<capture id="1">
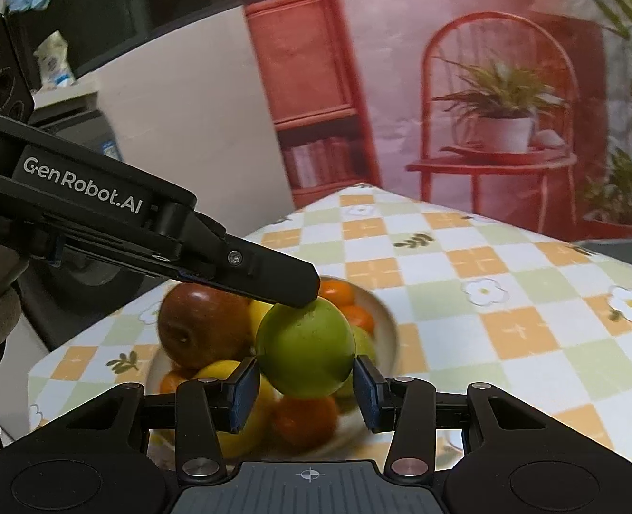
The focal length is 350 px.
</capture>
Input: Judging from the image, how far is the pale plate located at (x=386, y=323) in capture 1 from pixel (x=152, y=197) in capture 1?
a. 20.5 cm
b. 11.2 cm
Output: a.
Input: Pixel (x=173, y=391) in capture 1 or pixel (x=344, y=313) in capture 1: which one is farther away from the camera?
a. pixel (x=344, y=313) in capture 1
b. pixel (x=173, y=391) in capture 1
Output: a.
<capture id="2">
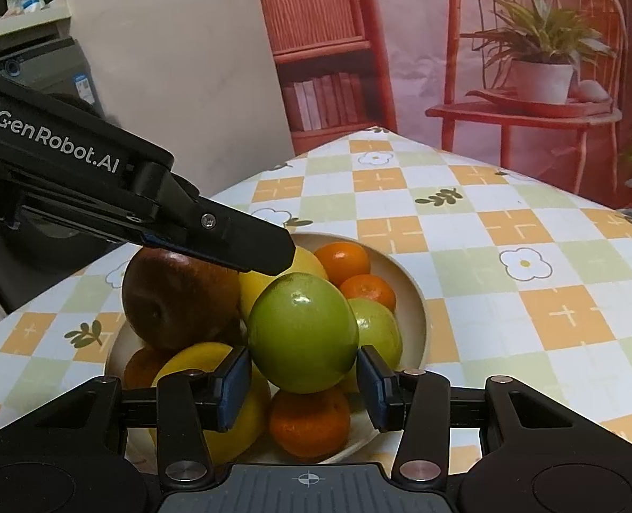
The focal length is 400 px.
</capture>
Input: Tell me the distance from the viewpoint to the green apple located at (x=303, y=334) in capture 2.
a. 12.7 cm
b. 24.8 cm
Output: a.
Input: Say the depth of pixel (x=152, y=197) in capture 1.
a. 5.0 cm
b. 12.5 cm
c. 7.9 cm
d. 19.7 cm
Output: c.
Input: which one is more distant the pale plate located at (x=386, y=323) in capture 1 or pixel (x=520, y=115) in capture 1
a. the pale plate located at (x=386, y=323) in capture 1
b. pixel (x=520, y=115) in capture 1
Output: b.
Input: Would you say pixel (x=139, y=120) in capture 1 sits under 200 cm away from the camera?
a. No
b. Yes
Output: b.
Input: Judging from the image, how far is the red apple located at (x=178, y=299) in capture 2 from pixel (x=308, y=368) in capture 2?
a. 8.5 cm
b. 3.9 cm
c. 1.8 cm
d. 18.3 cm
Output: a.
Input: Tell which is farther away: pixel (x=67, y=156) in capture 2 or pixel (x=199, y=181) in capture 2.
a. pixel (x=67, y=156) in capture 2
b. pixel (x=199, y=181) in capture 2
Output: b.
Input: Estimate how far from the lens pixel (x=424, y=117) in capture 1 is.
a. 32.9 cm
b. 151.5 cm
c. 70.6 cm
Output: c.
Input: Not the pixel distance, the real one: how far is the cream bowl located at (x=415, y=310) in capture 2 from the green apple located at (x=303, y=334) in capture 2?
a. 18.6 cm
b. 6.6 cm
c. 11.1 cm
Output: c.
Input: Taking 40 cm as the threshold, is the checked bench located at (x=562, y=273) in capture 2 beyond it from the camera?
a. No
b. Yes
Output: a.
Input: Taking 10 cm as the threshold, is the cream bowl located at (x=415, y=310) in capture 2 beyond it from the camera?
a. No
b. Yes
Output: b.
